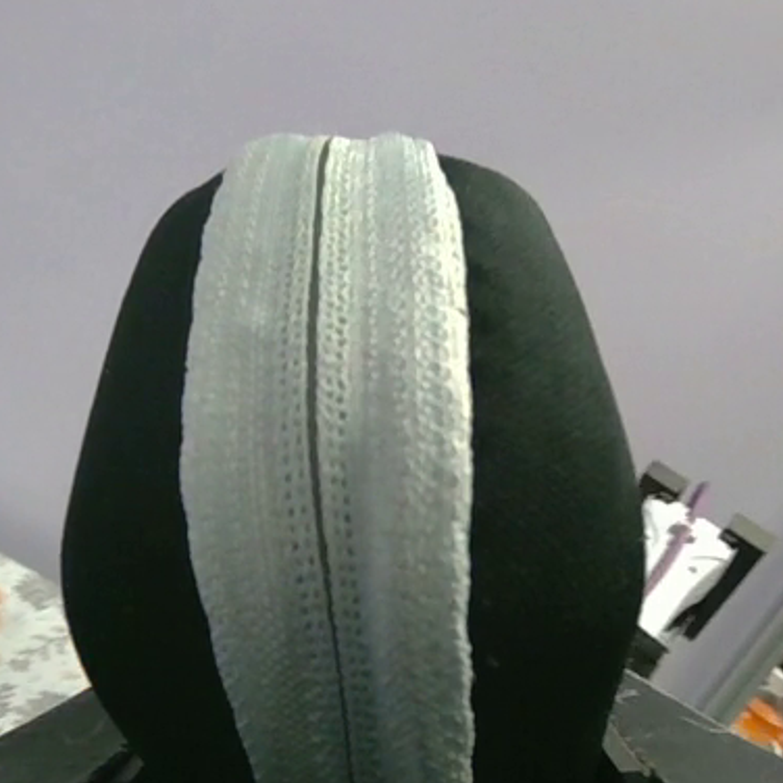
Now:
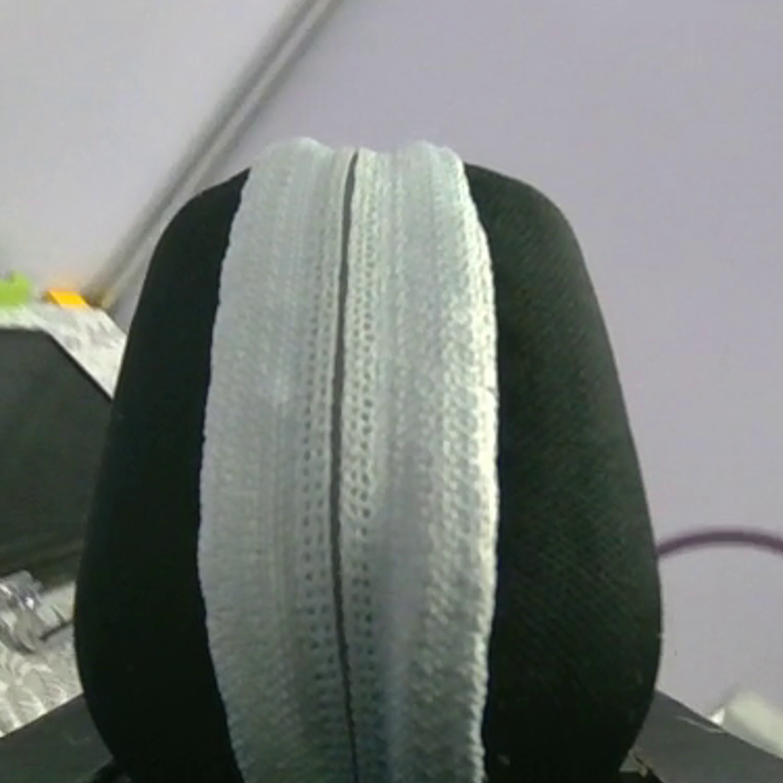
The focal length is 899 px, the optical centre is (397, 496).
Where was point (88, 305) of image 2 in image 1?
out of view
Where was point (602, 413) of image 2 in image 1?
on the gripper
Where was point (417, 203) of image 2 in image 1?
moved
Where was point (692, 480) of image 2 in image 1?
hidden
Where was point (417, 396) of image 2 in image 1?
moved
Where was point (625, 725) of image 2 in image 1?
on the gripper
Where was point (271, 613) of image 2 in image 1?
moved
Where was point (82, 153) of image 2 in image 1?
out of view
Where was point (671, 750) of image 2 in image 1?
on the gripper
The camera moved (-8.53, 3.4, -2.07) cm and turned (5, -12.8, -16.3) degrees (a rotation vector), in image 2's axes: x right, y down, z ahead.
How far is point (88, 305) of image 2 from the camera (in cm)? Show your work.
In image 1: out of view, so can't triangulate
Estimated depth ≈ 101.5 cm
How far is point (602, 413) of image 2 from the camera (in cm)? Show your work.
In image 1: it moves with the camera, so can't triangulate
Estimated depth ≈ 8.0 cm
